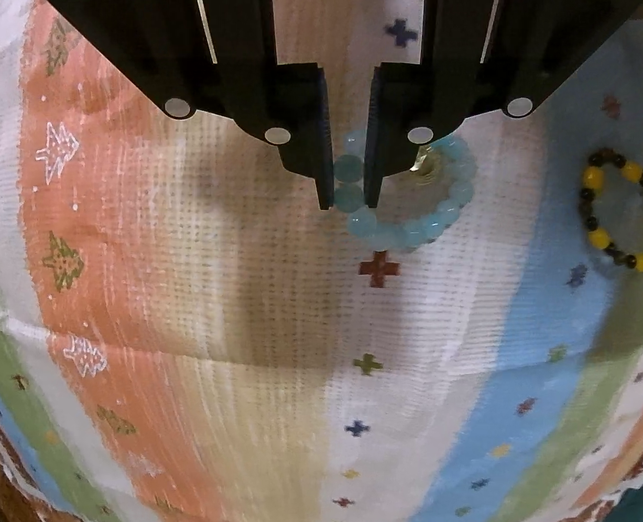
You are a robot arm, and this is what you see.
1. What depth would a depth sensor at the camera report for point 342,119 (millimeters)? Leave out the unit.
131
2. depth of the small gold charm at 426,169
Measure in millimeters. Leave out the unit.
138
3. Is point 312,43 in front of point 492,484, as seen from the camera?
yes
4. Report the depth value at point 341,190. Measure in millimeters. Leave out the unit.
125
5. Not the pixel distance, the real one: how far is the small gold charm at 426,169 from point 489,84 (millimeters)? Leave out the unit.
77
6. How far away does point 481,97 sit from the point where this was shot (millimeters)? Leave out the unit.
66
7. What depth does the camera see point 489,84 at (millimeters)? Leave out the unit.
62
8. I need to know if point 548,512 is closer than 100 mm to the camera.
no
